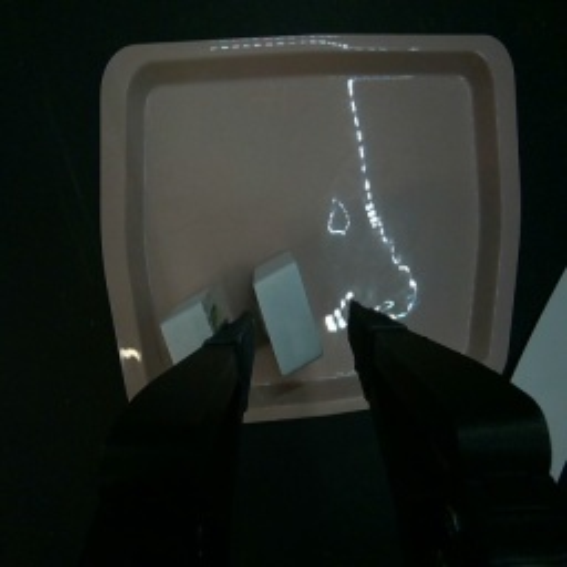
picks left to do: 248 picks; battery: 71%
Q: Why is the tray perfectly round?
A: The tray isn't round; it is roughly square with rounded corners.
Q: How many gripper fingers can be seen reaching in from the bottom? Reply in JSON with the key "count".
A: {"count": 2}
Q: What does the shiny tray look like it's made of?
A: It seems to be made of glossy plastic.
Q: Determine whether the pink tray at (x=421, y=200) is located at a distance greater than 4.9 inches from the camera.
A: Yes.
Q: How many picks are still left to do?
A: There are 248 picks left to do.
